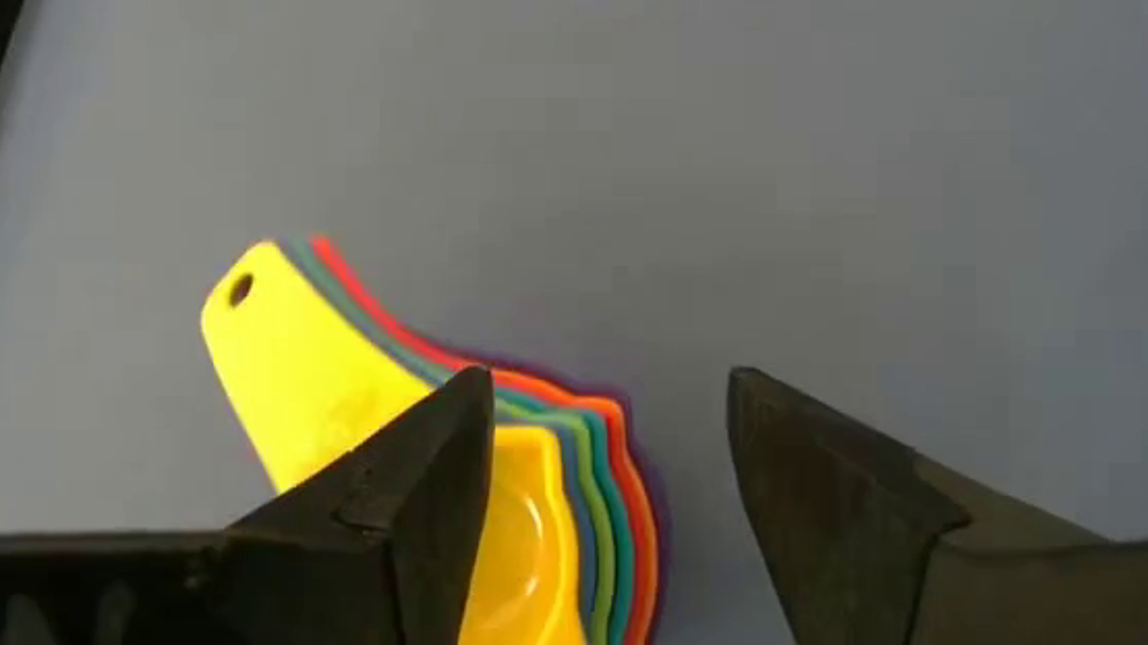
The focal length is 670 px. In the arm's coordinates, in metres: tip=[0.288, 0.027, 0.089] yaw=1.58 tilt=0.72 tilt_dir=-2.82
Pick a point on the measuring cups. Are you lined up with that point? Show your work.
Measuring cups: at (322, 380)
Where the gripper would land if lowered vertically: (671, 443)
Gap right in the picture ≈ -0.068 m
Gap up in the picture ≈ 0.010 m
Picture right, in the arm's axes = (cos(yaw), sin(yaw)) = (cos(1.58), sin(1.58)) = (-0.009, 1.000)
Picture up, in the arm's axes = (-sin(yaw), cos(yaw)) = (-1.000, -0.009)
Move = gap right · picture right + gap up · picture up = -0.068 · (-0.009, 1.000) + 0.010 · (-1.000, -0.009) = (-0.009, -0.068) m
New position = tip + move = (0.288, 0.027) + (-0.009, -0.068) = (0.279, -0.041) m
Length of the move = √((-0.009)² + (-0.068)²) = 0.069 m
Lined up (within 0.02 m)? 0.069 ≥ 0.02, so no
